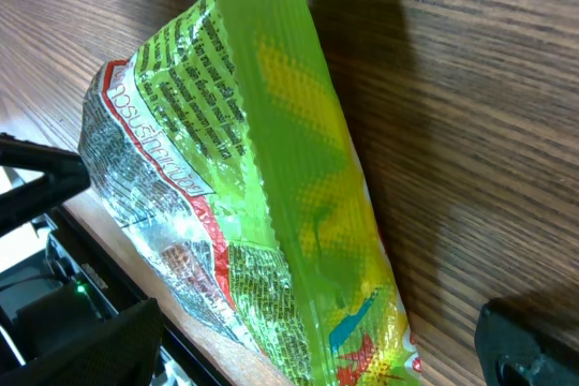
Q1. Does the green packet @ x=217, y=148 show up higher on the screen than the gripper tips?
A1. Yes

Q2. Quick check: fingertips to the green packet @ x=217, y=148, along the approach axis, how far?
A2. Roughly 0.4 in

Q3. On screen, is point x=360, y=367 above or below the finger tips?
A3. Below

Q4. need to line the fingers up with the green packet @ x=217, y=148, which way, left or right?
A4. Left

